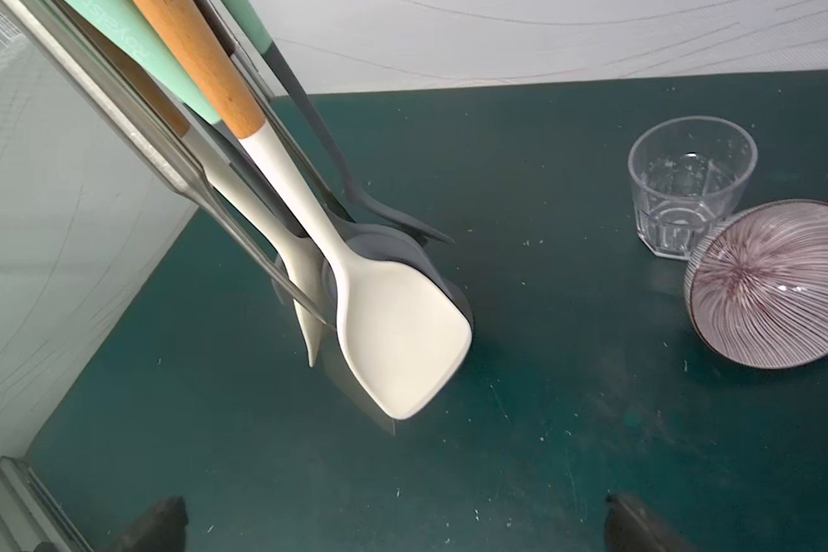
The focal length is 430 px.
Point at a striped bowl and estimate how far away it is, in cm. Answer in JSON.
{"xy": [782, 271], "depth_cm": 29.9}
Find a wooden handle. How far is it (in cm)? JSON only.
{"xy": [228, 91], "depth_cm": 19.9}
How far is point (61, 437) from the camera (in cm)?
61.6
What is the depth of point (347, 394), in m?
0.457
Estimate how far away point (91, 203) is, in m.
0.678
